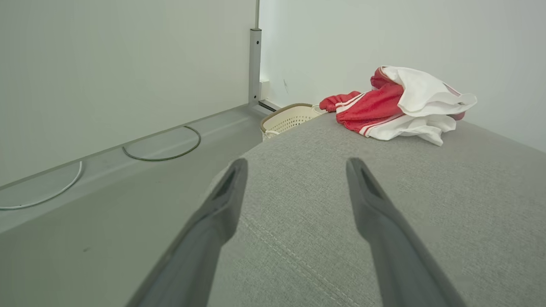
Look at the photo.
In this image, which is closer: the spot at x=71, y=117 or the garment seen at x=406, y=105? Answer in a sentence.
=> The nearer to the camera, of the spot at x=71, y=117 and the garment seen at x=406, y=105, is the garment seen at x=406, y=105.
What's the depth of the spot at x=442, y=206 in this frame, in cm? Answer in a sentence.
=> Relative to the camera, the spot at x=442, y=206 sits at a depth of 26.1cm.
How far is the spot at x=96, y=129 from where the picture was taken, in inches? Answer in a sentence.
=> From the viewpoint of this photo, the spot at x=96, y=129 is 27.3in away.
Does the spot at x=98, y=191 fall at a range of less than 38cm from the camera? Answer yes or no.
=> No.
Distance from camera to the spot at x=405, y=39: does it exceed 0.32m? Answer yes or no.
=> Yes.
